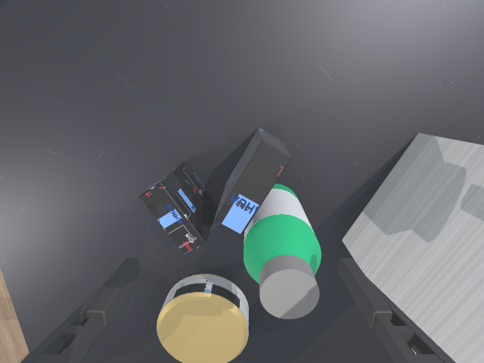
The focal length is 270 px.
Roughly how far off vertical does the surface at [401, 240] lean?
0°.

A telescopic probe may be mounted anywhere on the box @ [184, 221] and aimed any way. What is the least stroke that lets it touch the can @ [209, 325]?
2in.

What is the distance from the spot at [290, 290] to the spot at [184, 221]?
3in.

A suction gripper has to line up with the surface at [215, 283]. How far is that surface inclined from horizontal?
90°.

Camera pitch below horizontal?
73°.

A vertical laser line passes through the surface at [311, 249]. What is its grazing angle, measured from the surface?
27°.

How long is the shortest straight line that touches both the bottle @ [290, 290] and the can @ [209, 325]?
2in.

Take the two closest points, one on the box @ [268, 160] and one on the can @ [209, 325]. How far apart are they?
3in.

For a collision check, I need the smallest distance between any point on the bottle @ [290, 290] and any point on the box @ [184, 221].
1in.

